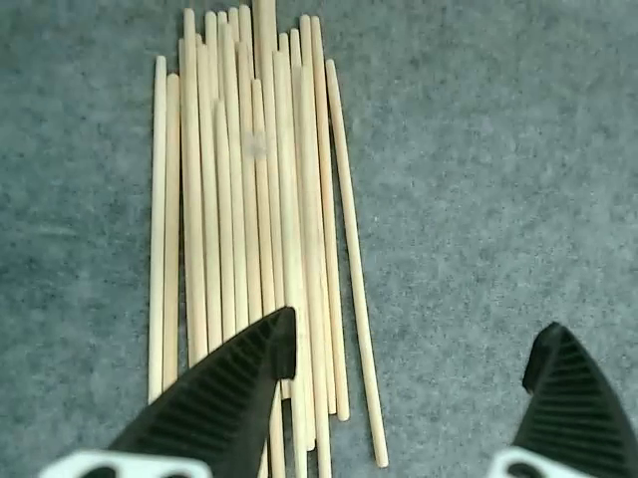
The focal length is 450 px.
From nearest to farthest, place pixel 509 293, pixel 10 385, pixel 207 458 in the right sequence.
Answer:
pixel 207 458 → pixel 10 385 → pixel 509 293

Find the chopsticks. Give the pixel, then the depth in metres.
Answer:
[249,198], 0.206 metres

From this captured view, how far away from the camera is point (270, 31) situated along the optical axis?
0.220m

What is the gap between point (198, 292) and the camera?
18.8 centimetres

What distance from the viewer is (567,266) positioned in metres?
0.231

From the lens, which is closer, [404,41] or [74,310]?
[74,310]

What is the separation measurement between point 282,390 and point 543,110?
198mm

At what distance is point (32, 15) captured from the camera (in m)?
0.208

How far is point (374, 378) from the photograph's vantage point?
0.200 meters

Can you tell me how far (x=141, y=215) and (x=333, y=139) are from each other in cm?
9.7

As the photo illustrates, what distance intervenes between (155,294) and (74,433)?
0.203 feet

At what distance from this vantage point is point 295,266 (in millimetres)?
197

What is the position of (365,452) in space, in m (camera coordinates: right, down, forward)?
(0.015, 0.094, 0.198)

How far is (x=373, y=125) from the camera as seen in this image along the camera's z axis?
0.226 meters

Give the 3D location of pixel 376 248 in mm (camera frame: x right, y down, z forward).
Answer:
(22, 4, 215)

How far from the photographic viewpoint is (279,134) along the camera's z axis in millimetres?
215

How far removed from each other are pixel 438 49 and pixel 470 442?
198 millimetres

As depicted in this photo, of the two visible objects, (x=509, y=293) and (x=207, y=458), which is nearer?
(x=207, y=458)
